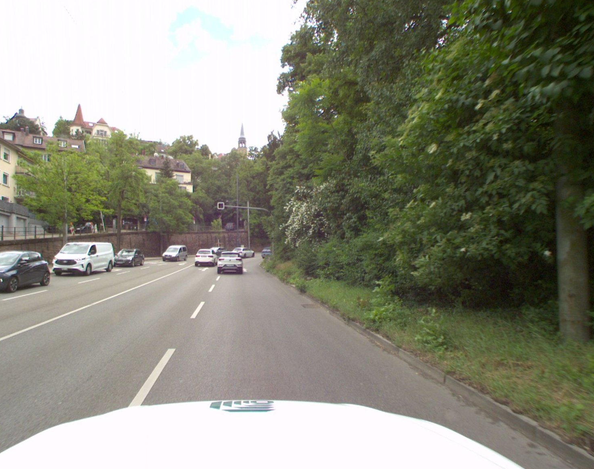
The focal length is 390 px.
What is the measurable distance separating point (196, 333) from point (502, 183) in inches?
214

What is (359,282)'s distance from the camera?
12.2 meters

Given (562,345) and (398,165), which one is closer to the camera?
(562,345)

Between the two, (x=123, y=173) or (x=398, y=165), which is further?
(x=123, y=173)

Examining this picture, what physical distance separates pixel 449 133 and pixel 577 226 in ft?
6.46

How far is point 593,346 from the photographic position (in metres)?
4.66

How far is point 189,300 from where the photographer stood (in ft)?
40.6

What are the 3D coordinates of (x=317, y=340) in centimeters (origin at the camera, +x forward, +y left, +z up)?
(692, -31, -185)

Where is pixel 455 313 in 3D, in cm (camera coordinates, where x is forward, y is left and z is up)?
(700, -256, -132)

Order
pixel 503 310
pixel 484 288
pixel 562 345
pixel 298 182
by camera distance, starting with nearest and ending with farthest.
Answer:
pixel 562 345 < pixel 503 310 < pixel 484 288 < pixel 298 182

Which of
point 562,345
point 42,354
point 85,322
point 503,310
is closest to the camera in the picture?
point 562,345

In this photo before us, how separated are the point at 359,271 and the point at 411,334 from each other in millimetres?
5418

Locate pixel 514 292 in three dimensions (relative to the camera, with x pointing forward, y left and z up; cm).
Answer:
(681, -336, -92)

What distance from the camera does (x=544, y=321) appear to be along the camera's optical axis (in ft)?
18.9

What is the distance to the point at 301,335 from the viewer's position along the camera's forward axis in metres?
7.47

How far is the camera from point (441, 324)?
19.2 ft

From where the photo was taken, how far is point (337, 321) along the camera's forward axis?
900 cm

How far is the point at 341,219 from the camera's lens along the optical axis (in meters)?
15.5

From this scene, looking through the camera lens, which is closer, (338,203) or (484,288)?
(484,288)

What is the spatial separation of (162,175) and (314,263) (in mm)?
66552

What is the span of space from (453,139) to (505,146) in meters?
0.84

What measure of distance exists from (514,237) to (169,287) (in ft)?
46.5

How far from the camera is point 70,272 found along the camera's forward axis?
20685 millimetres
